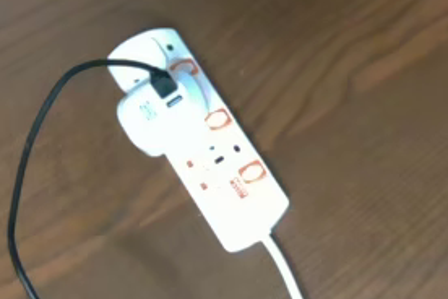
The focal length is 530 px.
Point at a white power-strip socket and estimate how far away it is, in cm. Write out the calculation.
Location: (219, 166)
Edge pixels: (168, 157), (233, 115)
Size in the image = √((233 − 168)² + (157 − 115)²) = 77 px
Real size ≈ 6.5 cm
Depth = focal length × real size / size in the image = 530 × 6.5 / 77 = 44.7 cm
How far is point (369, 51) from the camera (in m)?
0.461
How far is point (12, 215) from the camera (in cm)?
47.1
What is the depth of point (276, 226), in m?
0.447
